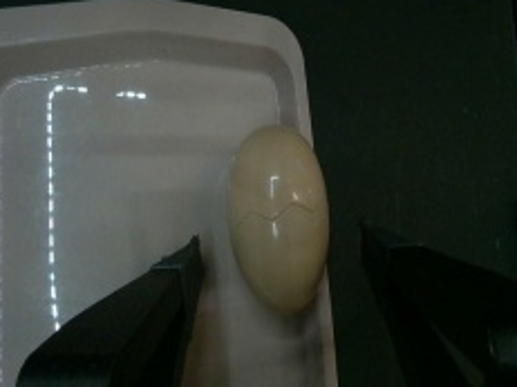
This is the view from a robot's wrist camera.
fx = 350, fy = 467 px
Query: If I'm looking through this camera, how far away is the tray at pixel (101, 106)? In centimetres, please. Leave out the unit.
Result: 16.8
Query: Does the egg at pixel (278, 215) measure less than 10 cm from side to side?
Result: yes
